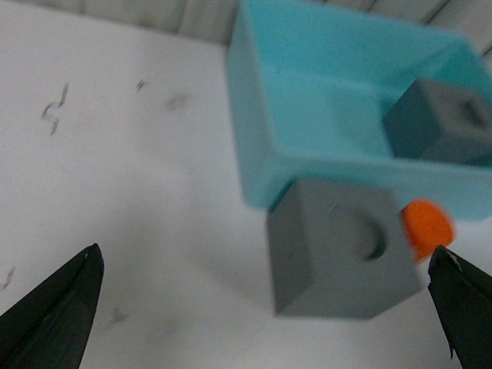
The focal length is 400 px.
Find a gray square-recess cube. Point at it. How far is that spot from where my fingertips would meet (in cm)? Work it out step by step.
Where the fingertips would meet: pixel (256, 249), depth ≈ 10.2 cm
Gray square-recess cube: pixel (343, 264), depth ≈ 29.1 cm
Forward = object depth - fingertip depth = 29.1 - 10.2 = 18.9 cm
Right of the fingertips ≈ 8.0 cm
Down from the fingertips ≈ 5.1 cm
Total distance = √(forward² + right² + down²) = √(18.9² + 8.0² + 5.1²) = 21.1 cm
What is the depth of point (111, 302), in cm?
31.0
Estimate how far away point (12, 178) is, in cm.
35.3
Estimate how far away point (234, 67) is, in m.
0.46
